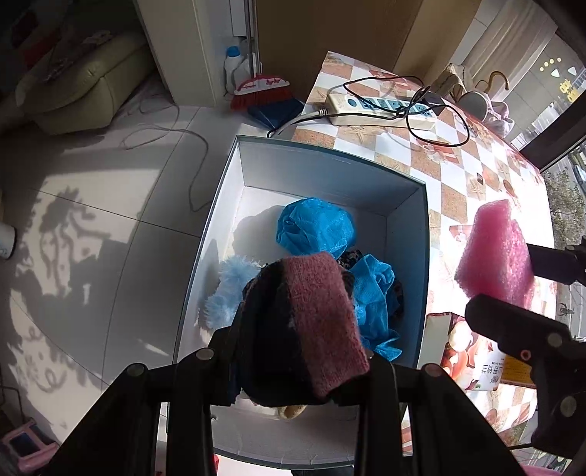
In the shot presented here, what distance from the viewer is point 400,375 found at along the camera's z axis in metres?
0.068

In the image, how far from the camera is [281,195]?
303 mm

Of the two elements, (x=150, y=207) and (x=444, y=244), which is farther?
(x=150, y=207)

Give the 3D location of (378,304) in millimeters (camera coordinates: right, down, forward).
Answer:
(75, 58, 191)

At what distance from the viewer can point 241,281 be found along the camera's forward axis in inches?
7.75

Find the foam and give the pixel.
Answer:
(497, 253)

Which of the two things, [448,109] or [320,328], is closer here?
[320,328]

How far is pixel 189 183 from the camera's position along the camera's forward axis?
902 mm

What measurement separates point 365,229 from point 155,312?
0.815m

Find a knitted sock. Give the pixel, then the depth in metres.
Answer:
(320, 318), 0.074 metres

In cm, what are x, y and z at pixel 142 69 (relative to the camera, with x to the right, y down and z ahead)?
(-82.3, -96.6, 86.6)

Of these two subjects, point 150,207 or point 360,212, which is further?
point 150,207

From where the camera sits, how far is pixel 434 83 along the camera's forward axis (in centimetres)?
64.7

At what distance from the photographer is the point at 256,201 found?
297mm

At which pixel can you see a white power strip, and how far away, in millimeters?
(382,107), 342 millimeters

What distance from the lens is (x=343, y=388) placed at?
0.063 meters

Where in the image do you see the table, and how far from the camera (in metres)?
(462, 172), 0.361 metres

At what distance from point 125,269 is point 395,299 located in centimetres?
96.8

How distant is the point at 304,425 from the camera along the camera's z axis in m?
0.209

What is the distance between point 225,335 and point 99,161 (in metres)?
1.387

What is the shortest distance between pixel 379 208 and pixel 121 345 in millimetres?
1015

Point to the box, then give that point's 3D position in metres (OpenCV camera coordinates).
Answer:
(328,172), at (0.039, -0.072, 0.251)
